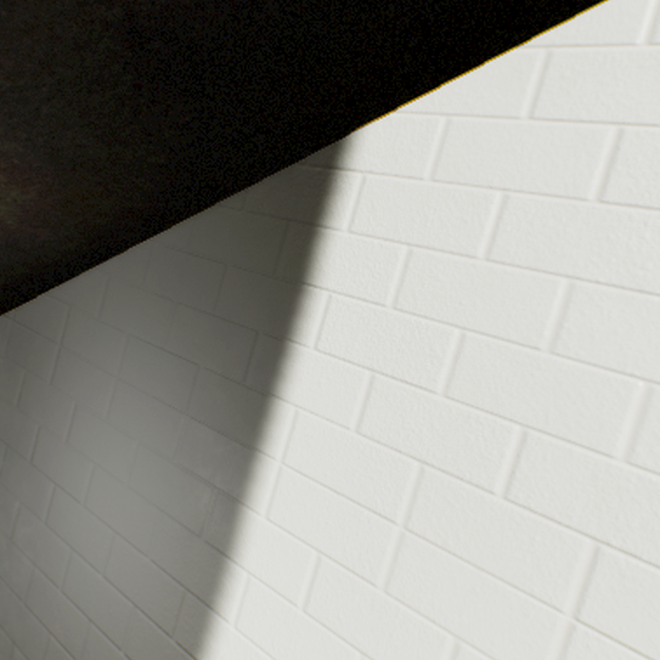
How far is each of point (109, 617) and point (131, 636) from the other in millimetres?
129

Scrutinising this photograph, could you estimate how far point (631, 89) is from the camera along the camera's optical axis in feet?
3.83

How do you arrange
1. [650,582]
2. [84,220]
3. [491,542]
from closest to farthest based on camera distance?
[650,582] → [491,542] → [84,220]

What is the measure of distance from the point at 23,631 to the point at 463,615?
1.84 m

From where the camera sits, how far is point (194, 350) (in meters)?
1.81

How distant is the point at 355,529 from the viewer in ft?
4.63

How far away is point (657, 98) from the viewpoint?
1.14 metres

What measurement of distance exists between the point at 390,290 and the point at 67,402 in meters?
1.44

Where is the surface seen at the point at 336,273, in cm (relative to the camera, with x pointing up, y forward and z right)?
(15, 154, 2)

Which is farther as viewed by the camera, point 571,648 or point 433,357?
point 433,357

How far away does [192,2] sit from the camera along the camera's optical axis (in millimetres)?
1064

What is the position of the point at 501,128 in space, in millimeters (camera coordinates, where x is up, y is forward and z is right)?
(473, 1318, 405)

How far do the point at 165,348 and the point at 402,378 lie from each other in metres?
0.90

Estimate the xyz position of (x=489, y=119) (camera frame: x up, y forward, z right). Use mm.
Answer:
(500, 1337, 382)

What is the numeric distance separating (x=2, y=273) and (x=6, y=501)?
0.97m

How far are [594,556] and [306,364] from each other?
2.72 feet

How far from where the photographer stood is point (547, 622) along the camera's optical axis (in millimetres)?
1138

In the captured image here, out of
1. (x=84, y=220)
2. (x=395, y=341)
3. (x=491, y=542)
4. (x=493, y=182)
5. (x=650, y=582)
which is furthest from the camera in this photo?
(x=84, y=220)

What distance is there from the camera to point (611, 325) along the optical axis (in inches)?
44.7

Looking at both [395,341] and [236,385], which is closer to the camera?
[395,341]

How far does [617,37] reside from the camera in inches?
47.1

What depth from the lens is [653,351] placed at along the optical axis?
1089mm

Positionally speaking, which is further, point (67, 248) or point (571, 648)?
point (67, 248)
